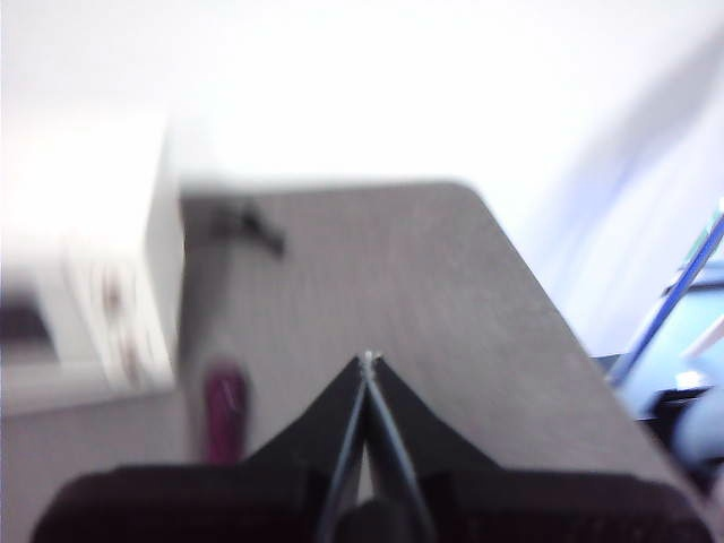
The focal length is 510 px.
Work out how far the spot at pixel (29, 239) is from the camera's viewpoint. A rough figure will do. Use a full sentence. The camera is separated from the spot at pixel (29, 239) by 419 millimetres.
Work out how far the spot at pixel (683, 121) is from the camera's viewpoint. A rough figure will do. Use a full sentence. The camera is separated from the spot at pixel (683, 121) by 987 millimetres.
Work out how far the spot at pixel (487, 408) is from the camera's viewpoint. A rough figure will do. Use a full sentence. The camera is separated from the spot at pixel (487, 408) by 600 millimetres.
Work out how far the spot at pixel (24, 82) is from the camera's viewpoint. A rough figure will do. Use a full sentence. The camera is separated from the spot at pixel (24, 82) by 684 millimetres.
